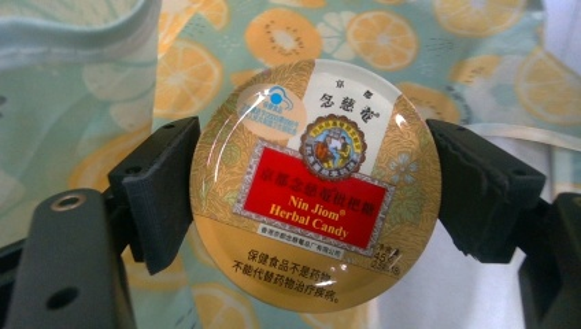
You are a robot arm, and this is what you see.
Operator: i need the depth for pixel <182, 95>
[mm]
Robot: 164mm.
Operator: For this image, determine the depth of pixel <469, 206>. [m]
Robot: 0.074m.
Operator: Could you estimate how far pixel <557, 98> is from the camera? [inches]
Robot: 6.7in.
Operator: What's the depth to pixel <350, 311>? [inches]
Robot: 5.3in.
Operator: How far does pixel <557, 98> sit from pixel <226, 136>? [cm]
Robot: 19.7cm.
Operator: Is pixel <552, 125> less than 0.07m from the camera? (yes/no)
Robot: No.
